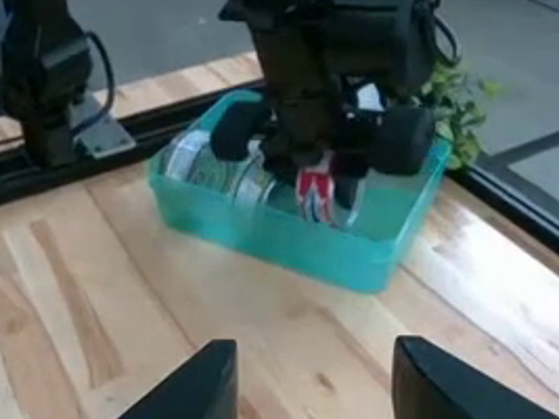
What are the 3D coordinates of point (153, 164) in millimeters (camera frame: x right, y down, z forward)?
(-120, -42, 653)

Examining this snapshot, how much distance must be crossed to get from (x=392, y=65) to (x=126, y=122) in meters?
0.44

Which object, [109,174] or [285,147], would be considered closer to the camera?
[285,147]

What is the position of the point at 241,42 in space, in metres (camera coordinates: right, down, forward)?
(-0.168, -0.725, 3.048)

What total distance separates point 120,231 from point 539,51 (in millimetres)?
2814

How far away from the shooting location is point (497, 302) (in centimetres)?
60.6

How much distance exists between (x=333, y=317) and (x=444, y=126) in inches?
9.89

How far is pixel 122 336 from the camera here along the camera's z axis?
56.7cm

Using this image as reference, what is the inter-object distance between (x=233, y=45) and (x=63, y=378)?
265.8cm

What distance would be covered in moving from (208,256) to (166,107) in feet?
0.92

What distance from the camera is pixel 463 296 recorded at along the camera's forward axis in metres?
0.61

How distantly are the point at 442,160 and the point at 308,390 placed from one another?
11.08 inches

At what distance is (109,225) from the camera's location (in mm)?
686

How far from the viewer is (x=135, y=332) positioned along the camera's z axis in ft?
1.88

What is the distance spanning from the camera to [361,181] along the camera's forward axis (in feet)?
1.97

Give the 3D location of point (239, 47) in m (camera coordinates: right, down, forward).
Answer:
(-0.176, -0.701, 3.025)

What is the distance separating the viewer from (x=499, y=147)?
243.6 cm

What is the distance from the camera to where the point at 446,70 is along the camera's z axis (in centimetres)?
70.7

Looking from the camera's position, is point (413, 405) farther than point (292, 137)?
No

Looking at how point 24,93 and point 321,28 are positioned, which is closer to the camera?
point 321,28

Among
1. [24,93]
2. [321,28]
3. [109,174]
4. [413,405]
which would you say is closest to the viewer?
[413,405]

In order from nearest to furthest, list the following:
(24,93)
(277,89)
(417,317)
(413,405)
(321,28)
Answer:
(413,405) < (321,28) < (277,89) < (417,317) < (24,93)

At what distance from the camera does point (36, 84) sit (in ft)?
2.16
